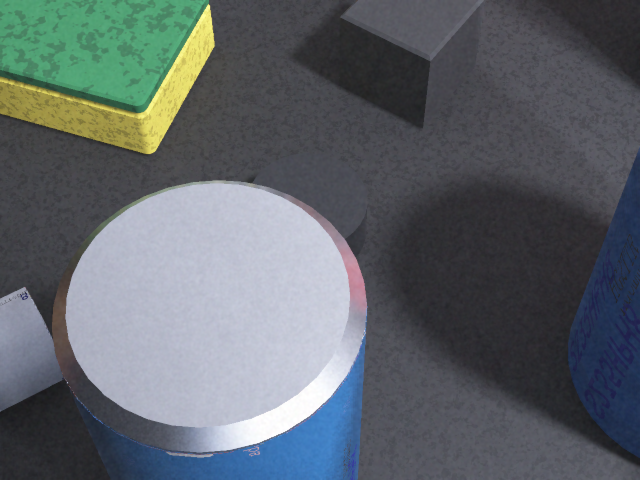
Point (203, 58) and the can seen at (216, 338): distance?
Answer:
About 21.7 centimeters
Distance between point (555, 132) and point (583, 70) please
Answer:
About 3.7 centimeters
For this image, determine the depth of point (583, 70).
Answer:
About 43.3 centimeters
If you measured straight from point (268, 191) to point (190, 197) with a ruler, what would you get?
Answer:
About 1.9 centimeters
